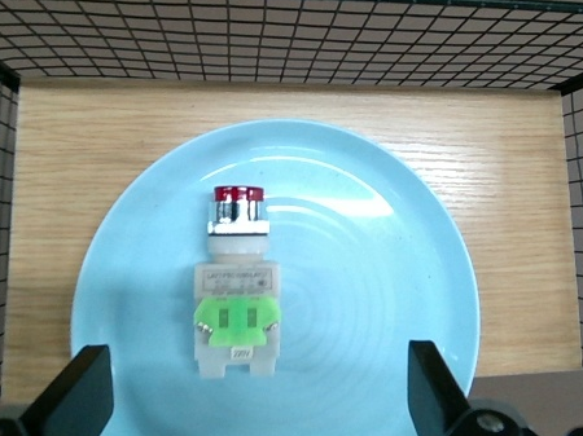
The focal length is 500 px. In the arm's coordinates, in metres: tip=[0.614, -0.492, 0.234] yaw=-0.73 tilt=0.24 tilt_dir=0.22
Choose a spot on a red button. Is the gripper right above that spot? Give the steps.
Red button: at (235, 282)
Going straight down, the gripper lands at: (253, 321)
Gap right in the image ≈ -0.008 m
Gap up in the image ≈ 0.017 m
Image right, in the arm's axes = (cos(yaw), sin(yaw)) = (cos(-0.73), sin(-0.73)) = (0.745, -0.667)
Image up, in the arm's axes = (-sin(yaw), cos(yaw)) = (0.667, 0.745)
Move = gap right × image right + gap up × image up = -0.008 × (0.745, -0.667) + 0.017 × (0.667, 0.745) = (0.005, 0.018) m
Target = tip + move = (0.614, -0.492) + (0.005, 0.018) = (0.619, -0.474) m
Distance to move = √(0.005² + 0.018²) = 0.019 m
Lined up (within 0.02 m)? 0.019 < 0.02, so yes
